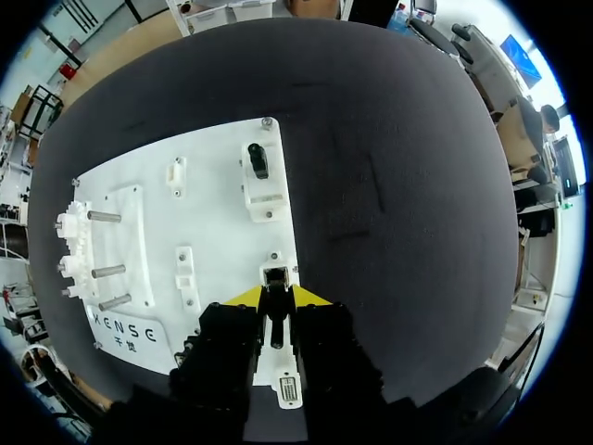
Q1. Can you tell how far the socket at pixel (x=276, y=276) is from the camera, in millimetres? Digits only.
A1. 133

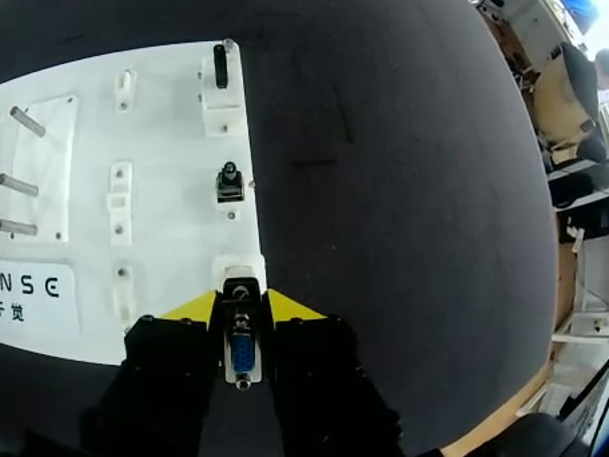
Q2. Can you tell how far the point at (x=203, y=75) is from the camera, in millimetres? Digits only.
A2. 167

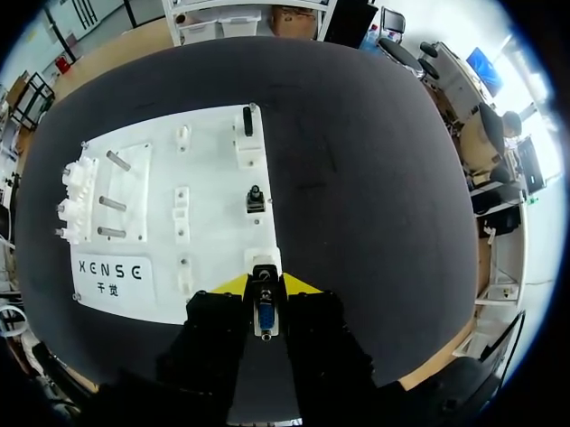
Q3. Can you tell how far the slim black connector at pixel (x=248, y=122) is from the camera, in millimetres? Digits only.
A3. 163

